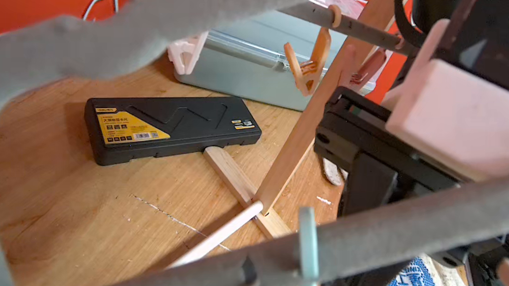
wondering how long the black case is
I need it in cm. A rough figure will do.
25 cm
